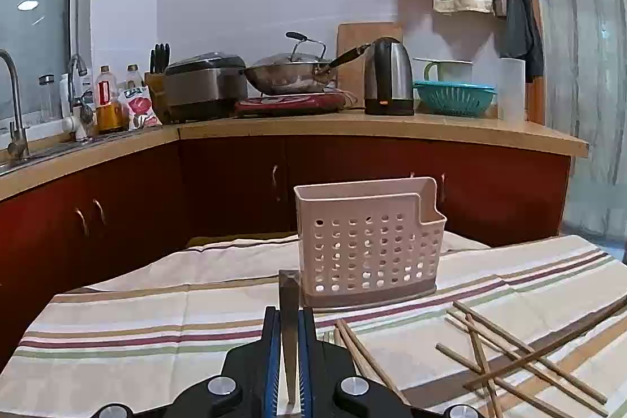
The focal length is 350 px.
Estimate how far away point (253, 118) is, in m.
0.965
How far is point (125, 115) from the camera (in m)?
1.126
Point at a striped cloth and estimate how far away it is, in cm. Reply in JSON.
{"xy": [149, 332], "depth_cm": 38.8}
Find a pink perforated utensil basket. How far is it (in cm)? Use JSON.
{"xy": [369, 238], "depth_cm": 38.6}
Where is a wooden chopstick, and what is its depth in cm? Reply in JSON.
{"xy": [539, 404], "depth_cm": 23.8}
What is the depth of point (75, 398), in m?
0.280
